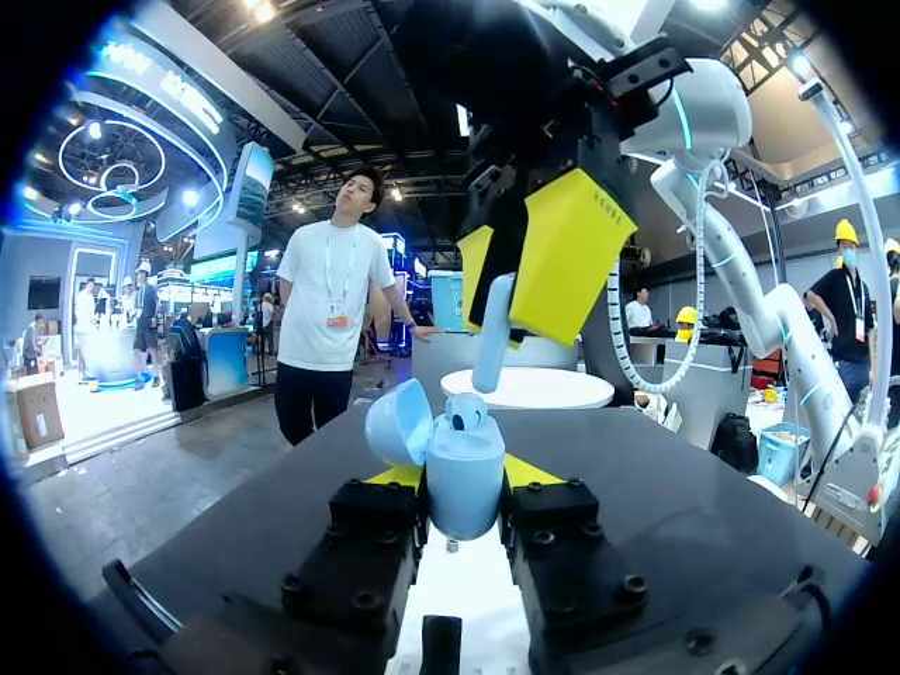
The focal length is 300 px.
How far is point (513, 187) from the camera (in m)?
0.097
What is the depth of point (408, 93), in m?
3.414
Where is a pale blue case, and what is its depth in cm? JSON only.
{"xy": [468, 494], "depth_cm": 8.3}
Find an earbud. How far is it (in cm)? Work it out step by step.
Pixel: (491, 343)
Opposite edges: (483, 393), (507, 275)
Size in the image = √((507 − 483)² + (393 − 275)²) = 120 px
True size ≈ 3.1 cm
Distance from the camera = focal length × true size / size in the image = 300 × 3.1 / 120 = 7.8 cm
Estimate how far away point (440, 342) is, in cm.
141.3
